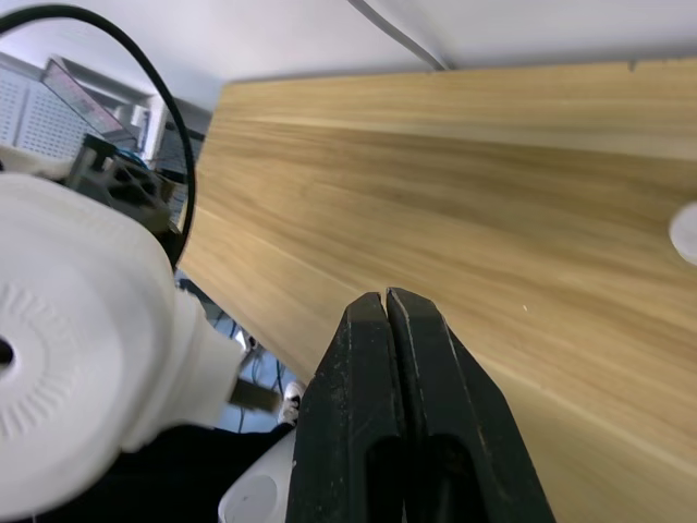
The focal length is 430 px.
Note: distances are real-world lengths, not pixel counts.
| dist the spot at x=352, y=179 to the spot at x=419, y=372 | 36.6 cm |
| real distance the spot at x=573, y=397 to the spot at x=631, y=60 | 20.8 cm |
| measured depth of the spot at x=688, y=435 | 20.4 cm |
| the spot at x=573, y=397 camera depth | 23.8 cm |
